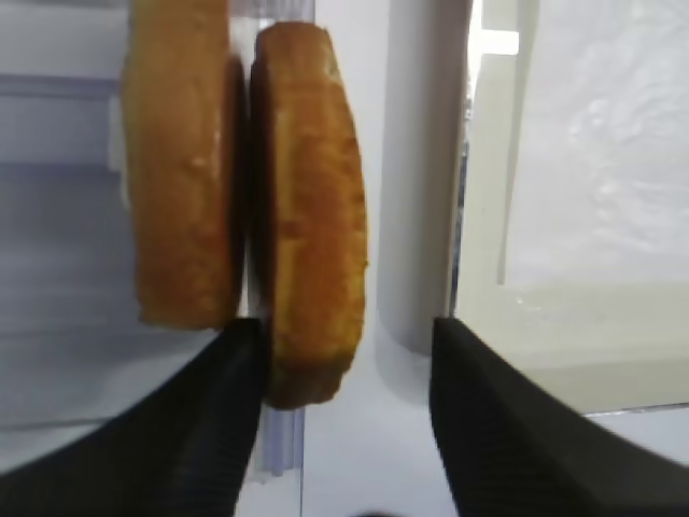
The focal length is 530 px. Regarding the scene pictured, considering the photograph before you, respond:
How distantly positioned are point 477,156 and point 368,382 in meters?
0.11

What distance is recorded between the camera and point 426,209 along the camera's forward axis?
21.7cm

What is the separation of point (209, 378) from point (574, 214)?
190 millimetres

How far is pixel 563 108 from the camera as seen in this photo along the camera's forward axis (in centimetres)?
21.9

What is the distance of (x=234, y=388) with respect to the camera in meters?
0.10

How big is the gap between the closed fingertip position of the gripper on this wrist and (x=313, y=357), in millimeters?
27

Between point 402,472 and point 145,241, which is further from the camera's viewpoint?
point 402,472

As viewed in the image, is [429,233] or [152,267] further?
[429,233]

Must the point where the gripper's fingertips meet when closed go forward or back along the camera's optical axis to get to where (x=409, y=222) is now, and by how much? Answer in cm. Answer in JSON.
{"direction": "forward", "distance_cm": 9.6}

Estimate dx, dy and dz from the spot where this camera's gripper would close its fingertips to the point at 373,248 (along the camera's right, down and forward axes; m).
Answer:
(0.010, -0.022, 0.095)

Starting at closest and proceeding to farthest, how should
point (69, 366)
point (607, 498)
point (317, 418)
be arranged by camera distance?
point (607, 498) → point (69, 366) → point (317, 418)

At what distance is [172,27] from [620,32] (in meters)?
0.20

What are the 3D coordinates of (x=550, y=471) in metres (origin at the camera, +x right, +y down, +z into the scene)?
(0.024, 0.027, 0.061)

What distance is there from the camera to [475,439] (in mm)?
88

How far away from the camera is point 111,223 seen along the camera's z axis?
0.19m

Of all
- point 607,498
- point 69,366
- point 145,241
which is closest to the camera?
point 607,498

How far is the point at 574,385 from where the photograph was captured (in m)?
0.25

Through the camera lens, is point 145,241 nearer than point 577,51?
Yes

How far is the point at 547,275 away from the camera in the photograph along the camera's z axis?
0.768ft

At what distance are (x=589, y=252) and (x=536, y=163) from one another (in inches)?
1.96

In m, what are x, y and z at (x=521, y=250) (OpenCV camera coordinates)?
(0.076, 0.007, 0.229)

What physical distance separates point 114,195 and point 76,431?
9.3 cm

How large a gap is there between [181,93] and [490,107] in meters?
0.15

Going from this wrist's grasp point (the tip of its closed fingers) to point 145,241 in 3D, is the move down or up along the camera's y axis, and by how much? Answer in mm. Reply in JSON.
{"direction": "up", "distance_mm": 27}

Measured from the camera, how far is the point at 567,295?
0.24 metres

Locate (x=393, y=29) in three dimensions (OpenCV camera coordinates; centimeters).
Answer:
(1.8, -7.7, 19.9)

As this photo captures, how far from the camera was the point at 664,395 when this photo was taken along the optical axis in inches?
10.34
